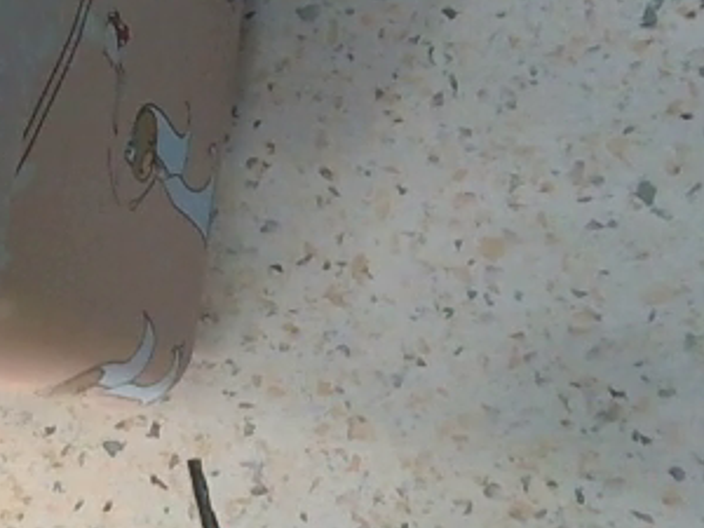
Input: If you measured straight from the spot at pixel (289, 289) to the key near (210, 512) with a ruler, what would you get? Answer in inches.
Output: 1.8 in
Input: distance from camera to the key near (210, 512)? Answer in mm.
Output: 173 mm
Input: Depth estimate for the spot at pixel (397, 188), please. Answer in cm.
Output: 17.5 cm
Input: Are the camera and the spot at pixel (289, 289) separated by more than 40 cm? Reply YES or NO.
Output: NO
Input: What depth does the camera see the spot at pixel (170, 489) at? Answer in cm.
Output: 17.7 cm
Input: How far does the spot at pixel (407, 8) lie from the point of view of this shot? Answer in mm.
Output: 179 mm
